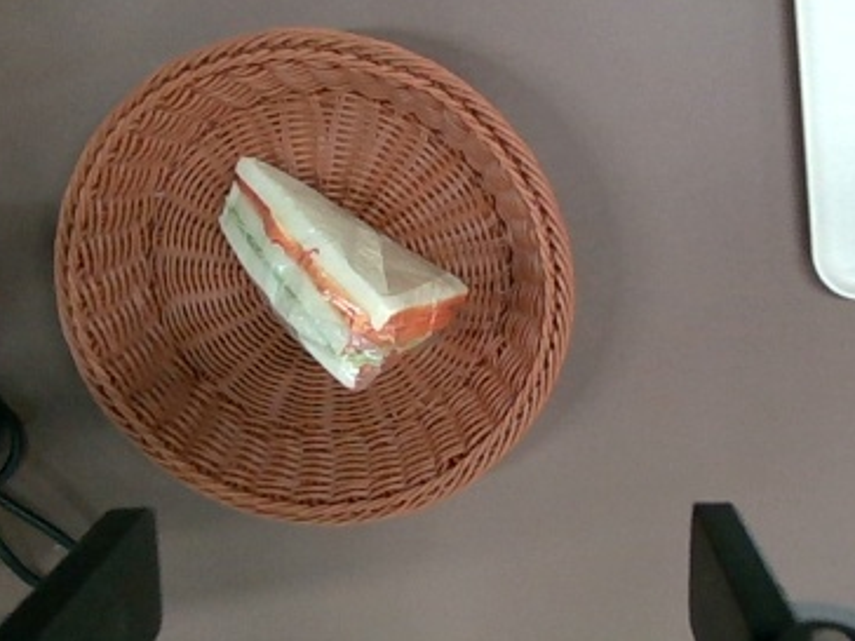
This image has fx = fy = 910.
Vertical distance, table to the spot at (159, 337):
2.1 cm
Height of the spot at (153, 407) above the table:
4.6 cm
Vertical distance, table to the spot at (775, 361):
0.0 cm
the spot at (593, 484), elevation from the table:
0.0 cm
